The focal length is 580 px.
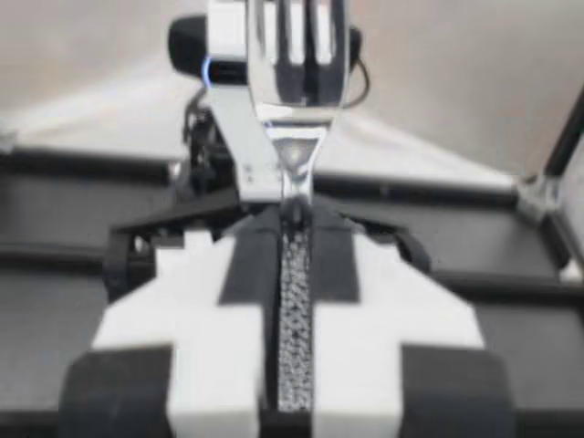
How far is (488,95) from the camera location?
782 millimetres

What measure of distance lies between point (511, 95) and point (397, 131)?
17.5 centimetres

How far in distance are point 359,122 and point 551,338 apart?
1.377 feet

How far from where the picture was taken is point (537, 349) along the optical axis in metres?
0.613

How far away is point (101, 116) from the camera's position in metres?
0.801

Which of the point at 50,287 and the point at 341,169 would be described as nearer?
the point at 50,287

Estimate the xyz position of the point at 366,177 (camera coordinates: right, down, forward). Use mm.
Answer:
(102, -65, 768)

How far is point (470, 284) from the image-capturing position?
2.151ft

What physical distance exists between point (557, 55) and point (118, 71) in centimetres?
57.0

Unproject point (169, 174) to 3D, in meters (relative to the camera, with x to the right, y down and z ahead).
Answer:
(-0.151, -0.066, 0.736)

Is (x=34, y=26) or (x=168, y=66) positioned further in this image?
(x=168, y=66)

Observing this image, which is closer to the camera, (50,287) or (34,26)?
(50,287)

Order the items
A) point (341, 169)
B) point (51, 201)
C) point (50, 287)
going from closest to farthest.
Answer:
point (50, 287) → point (51, 201) → point (341, 169)

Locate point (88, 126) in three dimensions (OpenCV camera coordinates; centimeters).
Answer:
(-26.9, -13.5, 78.1)

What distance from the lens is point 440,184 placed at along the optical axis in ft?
2.557

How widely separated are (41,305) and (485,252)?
0.510 m

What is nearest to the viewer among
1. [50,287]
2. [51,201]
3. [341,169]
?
[50,287]

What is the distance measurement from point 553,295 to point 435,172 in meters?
0.238

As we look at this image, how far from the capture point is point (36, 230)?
64.9 centimetres

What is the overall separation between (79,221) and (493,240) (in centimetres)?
50.3

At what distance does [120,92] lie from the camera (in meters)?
0.824

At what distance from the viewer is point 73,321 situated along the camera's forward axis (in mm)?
567

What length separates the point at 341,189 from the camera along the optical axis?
2.509ft
